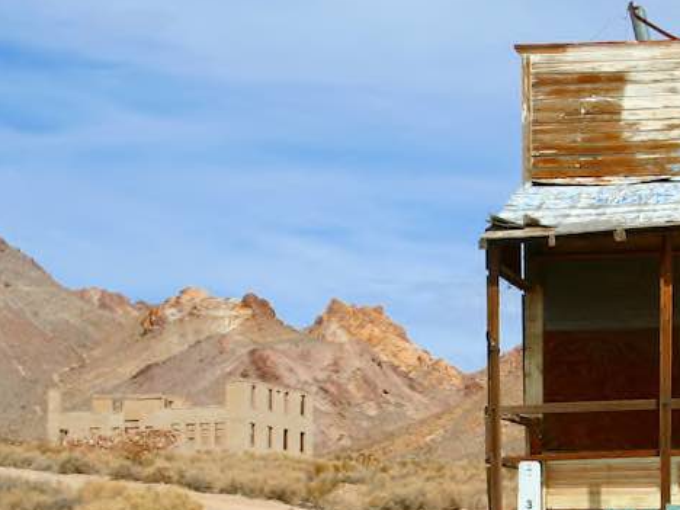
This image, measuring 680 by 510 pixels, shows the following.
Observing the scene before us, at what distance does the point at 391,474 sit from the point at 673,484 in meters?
34.0

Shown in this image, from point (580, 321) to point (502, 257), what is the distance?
1628 mm

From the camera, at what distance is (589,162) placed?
19.0m

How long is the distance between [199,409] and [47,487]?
88.7 feet

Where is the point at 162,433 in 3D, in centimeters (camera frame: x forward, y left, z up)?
(5869, 601, -605)

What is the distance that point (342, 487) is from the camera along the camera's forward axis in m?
44.6

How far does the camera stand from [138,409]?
199 feet

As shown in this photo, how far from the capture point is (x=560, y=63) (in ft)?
63.4

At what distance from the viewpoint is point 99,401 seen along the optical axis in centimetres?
6348

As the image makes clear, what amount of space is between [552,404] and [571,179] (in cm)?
283

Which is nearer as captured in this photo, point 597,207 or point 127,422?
point 597,207

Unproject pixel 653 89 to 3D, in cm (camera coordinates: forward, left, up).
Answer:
(1906, -347, 184)

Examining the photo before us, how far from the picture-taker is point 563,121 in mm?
19168

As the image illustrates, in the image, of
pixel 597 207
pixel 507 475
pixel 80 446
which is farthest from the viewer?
pixel 80 446

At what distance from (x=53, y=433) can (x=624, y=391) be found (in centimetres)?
4412

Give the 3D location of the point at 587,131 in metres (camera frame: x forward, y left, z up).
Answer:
(19.10, -2.75, 1.37)

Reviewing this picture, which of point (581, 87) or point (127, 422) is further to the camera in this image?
point (127, 422)

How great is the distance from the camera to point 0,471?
128ft

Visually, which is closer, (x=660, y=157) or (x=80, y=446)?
(x=660, y=157)

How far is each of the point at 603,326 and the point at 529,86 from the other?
281cm

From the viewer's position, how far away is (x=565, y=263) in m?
19.4

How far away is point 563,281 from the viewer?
19.4 metres

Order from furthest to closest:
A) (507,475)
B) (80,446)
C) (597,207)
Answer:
(80,446)
(507,475)
(597,207)
